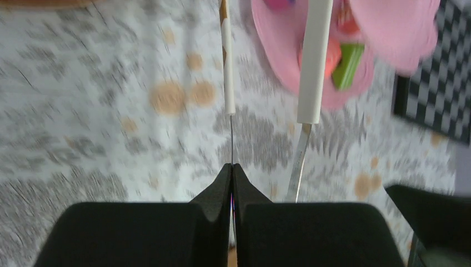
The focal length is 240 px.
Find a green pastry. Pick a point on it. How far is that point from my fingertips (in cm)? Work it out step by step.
Where the fingertips would meet: at (233, 166), depth ≈ 14.9 cm
Green pastry: at (352, 49), depth ≈ 34.3 cm
Forward = object depth - fingertip depth = 34.3 - 14.9 = 19.4 cm
Right of the fingertips ≈ 17.0 cm
Down from the fingertips ≈ -14.3 cm
Total distance = √(forward² + right² + down²) = √(19.4² + 17.0² + (-14.3)²) = 29.5 cm
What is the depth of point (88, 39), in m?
0.23
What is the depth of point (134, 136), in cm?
25.2
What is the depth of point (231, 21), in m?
0.30
